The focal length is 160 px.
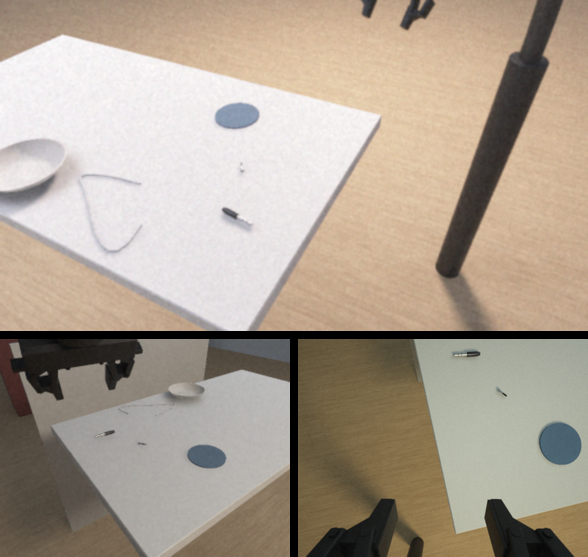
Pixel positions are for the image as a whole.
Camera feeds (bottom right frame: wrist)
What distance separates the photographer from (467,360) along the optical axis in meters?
0.37

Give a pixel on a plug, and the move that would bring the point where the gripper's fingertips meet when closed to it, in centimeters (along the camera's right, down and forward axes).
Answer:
(468, 354), offset (5.7, -24.7, 25.8)

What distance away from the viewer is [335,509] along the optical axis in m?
1.12

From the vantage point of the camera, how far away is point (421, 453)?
3.873ft

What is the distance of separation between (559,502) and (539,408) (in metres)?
0.21

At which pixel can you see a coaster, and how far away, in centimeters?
(560, 444), 35.5 centimeters

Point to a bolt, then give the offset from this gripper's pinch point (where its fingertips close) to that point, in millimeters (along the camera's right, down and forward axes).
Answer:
(502, 393), offset (133, -161, 257)

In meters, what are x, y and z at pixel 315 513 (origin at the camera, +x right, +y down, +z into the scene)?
(-0.880, 0.452, 1.110)

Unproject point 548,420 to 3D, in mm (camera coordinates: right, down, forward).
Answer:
(238, -63, 363)

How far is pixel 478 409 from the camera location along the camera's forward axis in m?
0.36

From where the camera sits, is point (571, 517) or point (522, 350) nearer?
point (522, 350)

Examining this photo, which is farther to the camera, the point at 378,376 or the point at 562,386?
the point at 378,376

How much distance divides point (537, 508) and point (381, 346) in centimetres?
145.2

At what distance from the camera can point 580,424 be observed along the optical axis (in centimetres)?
36.5

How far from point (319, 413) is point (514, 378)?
1344 millimetres

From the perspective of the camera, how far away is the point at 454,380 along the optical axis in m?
0.36

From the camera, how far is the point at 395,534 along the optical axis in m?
1.12

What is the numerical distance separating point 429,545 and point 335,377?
1.40m

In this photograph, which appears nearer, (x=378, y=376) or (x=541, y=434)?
(x=541, y=434)

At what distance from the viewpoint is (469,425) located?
0.35m
